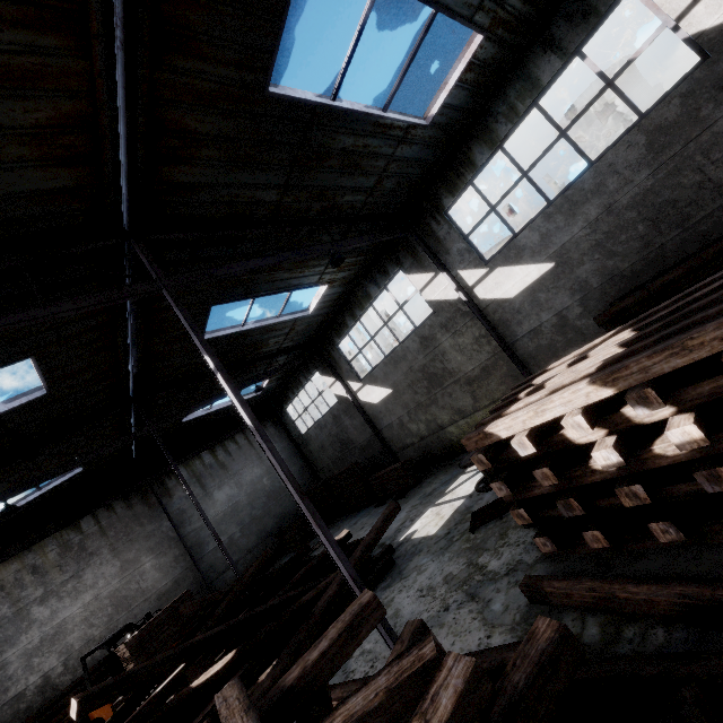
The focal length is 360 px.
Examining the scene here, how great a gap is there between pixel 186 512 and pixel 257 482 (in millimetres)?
3869

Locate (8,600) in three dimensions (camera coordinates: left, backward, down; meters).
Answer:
(14.33, -14.67, 9.70)

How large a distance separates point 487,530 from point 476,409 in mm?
6090

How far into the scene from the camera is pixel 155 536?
17875 mm

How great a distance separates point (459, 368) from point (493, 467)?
24.4ft

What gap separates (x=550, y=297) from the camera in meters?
9.78

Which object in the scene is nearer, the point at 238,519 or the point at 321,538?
the point at 321,538

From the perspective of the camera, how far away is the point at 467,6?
6.62 meters

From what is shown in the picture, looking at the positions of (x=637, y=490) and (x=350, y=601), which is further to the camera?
(x=350, y=601)

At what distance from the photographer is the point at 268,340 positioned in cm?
1500

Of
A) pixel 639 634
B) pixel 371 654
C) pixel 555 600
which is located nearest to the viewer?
pixel 639 634

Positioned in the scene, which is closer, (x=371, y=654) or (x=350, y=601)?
(x=371, y=654)

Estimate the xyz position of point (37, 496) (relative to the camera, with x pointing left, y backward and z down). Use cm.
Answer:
(1295, -1447, 540)

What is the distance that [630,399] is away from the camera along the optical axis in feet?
11.8

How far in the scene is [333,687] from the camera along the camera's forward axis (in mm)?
4086

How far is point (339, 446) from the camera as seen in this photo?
20078 millimetres

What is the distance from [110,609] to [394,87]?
2200cm

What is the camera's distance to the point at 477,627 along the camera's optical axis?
4.89 metres

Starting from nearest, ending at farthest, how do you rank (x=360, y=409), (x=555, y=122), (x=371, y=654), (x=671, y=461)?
(x=671, y=461)
(x=371, y=654)
(x=555, y=122)
(x=360, y=409)

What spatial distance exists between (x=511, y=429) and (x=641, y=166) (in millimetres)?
6903

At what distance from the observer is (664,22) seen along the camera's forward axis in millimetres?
6727

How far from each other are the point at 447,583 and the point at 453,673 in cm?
485

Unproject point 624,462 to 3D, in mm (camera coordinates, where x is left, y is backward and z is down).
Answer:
(-2796, -3848, 1076)
